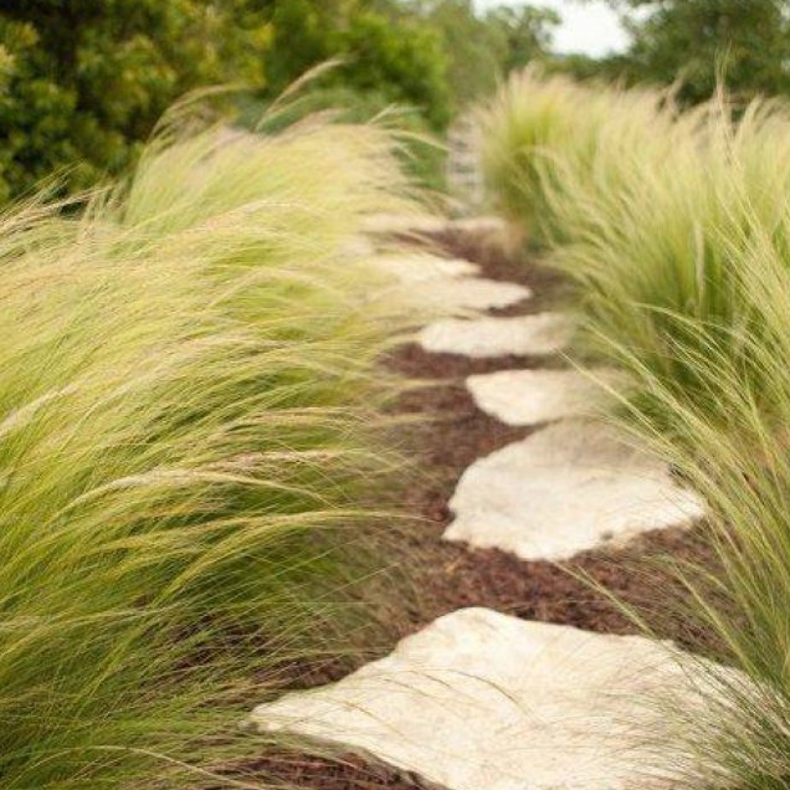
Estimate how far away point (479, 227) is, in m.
7.191
